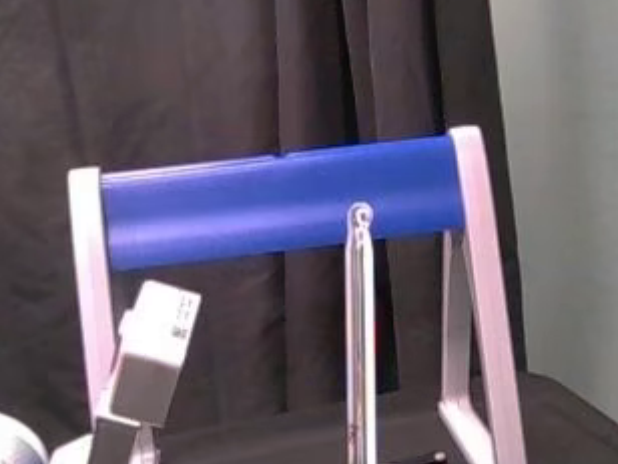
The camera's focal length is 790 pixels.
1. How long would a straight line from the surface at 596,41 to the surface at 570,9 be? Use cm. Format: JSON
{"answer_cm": 8}
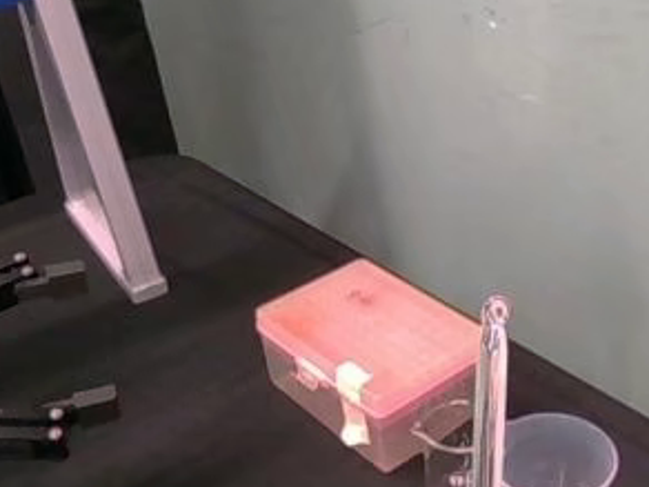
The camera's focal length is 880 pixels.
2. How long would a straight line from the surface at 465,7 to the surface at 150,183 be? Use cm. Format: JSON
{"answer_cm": 35}
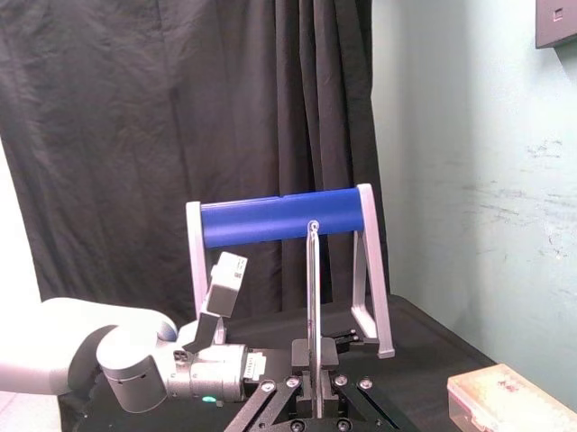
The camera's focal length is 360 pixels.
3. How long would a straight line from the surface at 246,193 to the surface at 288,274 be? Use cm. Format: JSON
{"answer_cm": 32}
